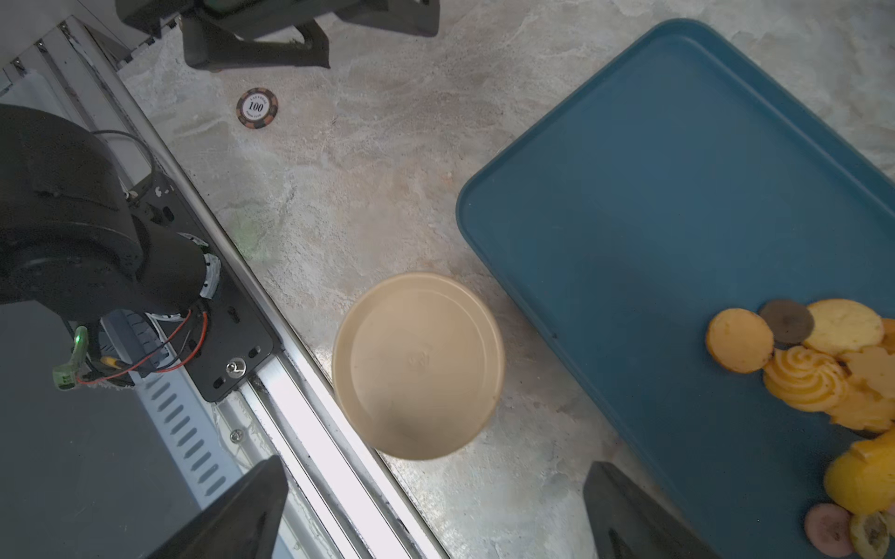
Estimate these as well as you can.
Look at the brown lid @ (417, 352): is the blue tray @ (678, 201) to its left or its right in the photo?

Right

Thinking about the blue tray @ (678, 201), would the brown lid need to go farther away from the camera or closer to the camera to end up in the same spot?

Farther

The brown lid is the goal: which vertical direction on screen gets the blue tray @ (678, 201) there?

Down

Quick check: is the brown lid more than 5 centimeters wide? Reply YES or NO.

YES

